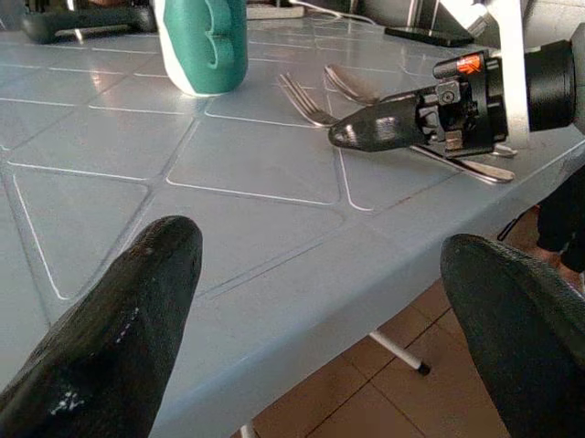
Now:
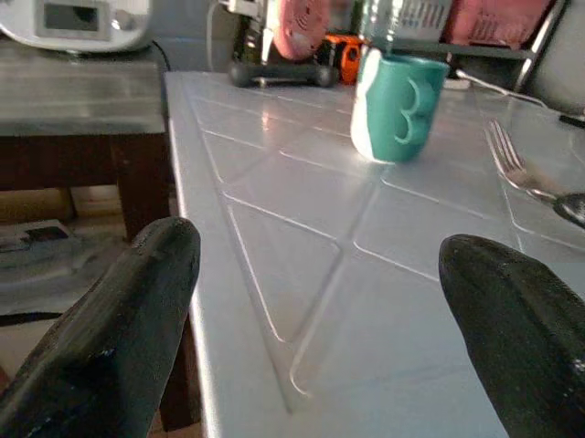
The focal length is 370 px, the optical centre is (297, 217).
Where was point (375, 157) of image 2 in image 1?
[196, 91]
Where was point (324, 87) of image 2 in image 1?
[148, 31]
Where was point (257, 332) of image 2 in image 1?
[34, 300]
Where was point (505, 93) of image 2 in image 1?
[339, 15]
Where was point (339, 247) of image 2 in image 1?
[149, 187]
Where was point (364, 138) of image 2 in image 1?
[179, 73]
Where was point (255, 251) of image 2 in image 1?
[43, 214]
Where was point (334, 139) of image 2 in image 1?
[157, 82]
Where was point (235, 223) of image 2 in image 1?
[19, 190]
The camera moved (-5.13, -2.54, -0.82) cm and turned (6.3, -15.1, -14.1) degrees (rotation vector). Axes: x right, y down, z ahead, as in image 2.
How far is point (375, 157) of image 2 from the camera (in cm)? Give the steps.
In image 1: (196, 91)
Lens distortion: small
Without the rotation = (196, 91) rotated by (-6.3, 15.1, 14.1) degrees = (323, 129)
Parallax in x = 323 − 375 = -52 px
Pixels from centre = 323 − 297 = 26 px
Depth = (focal length × move right − pixels from centre × move ahead) / parallax = (370 × (-5.13) − 26 × (-0.82)) / (-52) = (-1898.1 − (-21.32)) / (-52) = -1876.78 / (-52) = 36.1 cm
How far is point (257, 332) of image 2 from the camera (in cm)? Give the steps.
In image 1: (34, 300)
Lens distortion: small
Without the rotation = (34, 300) rotated by (-6.3, 15.1, 14.1) degrees = (141, 281)
Parallax in x = 141 − 257 = -116 px
Pixels from centre = 141 − 297 = -156 px
Depth = (focal length × move right − pixels from centre × move ahead) / parallax = (370 × (-5.13) − (-156) × (-0.82)) / (-116) = (-1898.1 − 127.92) / (-116) = -2026.02 / (-116) = 17.5 cm
